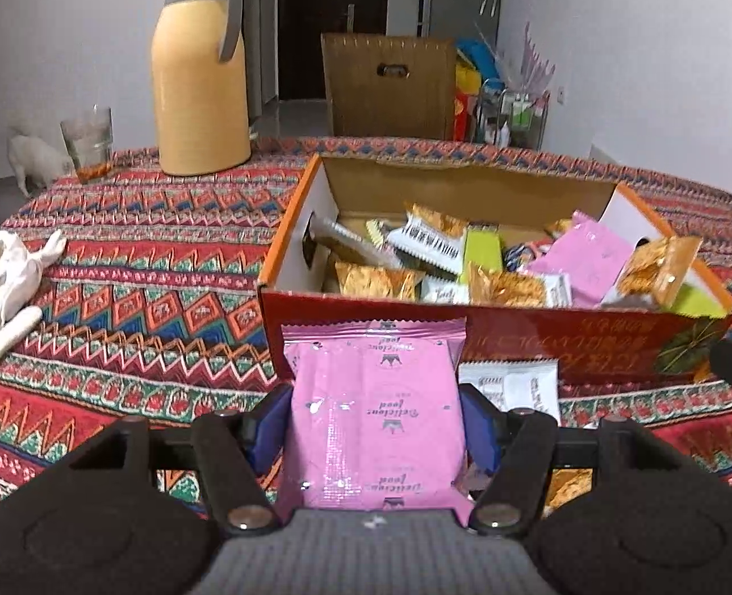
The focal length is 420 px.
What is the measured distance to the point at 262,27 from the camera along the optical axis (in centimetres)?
358.0

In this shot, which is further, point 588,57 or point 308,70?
point 308,70

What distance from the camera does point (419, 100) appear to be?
1128 mm

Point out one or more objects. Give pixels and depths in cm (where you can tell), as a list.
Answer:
- yellow thermos [201, 74]: 46.9 cm
- white packet [519, 392]: 23.9 cm
- flat pink snack packet [377, 415]: 12.9 cm
- wooden chair [389, 80]: 108.8 cm
- glass [88, 142]
- red cardboard box [553, 341]: 23.2 cm

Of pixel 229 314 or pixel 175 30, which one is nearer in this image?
pixel 229 314

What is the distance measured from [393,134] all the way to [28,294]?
1054 mm

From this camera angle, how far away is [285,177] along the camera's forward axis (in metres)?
0.533

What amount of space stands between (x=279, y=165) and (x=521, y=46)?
7.521 ft

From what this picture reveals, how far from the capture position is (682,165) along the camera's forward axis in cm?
92.6

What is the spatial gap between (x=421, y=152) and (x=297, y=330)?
539 millimetres

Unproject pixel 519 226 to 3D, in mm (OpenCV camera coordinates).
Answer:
(166, -77, 436)

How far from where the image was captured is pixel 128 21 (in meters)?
2.014

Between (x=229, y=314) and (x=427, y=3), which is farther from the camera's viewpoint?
(x=427, y=3)

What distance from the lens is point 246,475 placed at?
74 mm

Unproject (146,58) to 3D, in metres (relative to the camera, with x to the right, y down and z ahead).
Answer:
(-1.453, -1.557, 2.192)

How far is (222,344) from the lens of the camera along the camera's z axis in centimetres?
28.7

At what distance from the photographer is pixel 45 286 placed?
33.0 cm

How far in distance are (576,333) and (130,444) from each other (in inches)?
9.01
